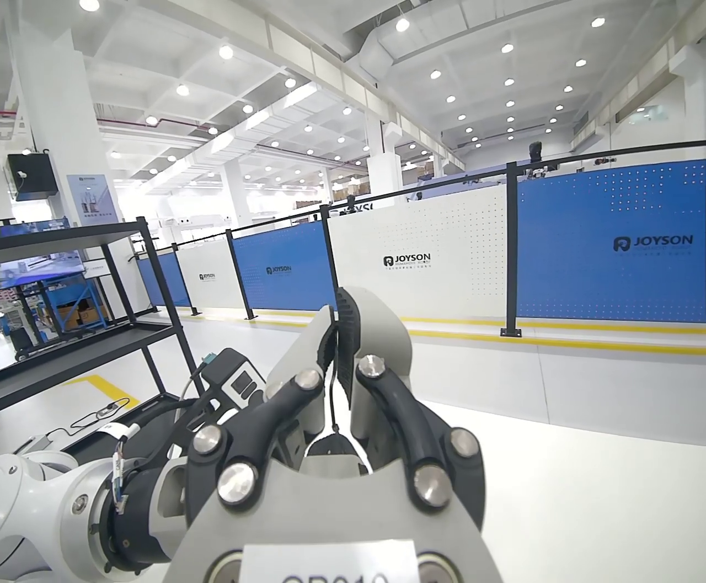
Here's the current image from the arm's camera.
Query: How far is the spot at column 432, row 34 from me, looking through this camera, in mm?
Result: about 3299 millimeters
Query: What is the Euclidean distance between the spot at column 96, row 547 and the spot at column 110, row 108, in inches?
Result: about 199.9 inches
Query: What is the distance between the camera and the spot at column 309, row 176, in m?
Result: about 6.186 meters
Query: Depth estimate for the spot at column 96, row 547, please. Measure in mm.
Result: about 141 millimeters
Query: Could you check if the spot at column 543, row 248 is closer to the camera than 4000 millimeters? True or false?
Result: true
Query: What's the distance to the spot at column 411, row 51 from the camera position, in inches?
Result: about 142.1 inches
